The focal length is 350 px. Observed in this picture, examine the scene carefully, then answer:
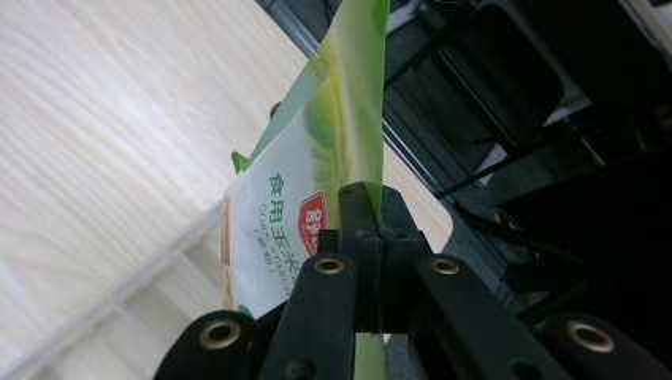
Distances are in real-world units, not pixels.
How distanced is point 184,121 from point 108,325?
197 millimetres

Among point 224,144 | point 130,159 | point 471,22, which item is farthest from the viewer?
point 471,22

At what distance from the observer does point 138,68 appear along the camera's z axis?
347 millimetres

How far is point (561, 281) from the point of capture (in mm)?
1179

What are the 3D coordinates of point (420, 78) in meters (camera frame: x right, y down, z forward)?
(0.387, -0.505, 1.559)

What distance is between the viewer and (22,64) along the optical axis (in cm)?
30.4

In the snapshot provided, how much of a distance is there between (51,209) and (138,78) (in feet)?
0.48

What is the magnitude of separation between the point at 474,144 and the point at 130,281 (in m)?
1.56

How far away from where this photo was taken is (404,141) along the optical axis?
1.40 m

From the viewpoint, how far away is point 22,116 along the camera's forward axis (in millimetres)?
292

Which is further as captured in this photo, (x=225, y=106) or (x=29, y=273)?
(x=225, y=106)

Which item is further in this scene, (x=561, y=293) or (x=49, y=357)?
(x=561, y=293)

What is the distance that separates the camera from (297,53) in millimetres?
446

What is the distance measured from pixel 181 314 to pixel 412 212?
289 mm

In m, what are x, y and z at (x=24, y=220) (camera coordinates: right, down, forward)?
(-0.246, 0.025, 0.271)

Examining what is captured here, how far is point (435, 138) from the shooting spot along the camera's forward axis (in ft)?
4.87

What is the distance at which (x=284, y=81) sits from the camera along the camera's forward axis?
0.42 m
